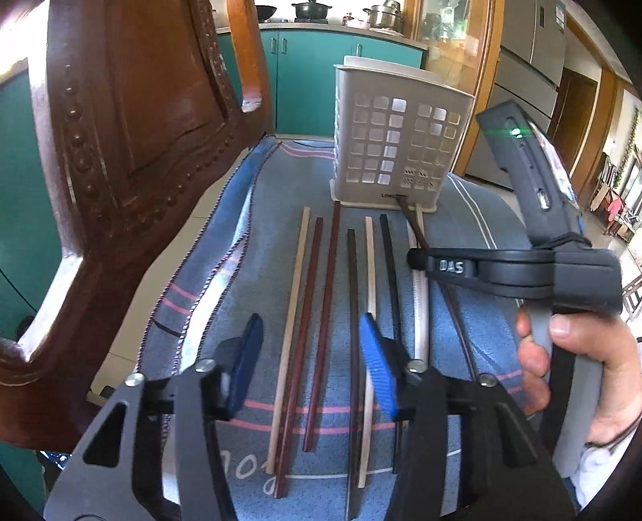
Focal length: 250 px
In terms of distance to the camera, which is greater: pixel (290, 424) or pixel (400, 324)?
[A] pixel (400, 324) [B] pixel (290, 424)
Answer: [A] pixel (400, 324)
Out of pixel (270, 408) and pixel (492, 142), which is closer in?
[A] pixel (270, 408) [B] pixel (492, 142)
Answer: [B] pixel (492, 142)
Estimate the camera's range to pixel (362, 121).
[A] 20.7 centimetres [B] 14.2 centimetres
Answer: [A] 20.7 centimetres
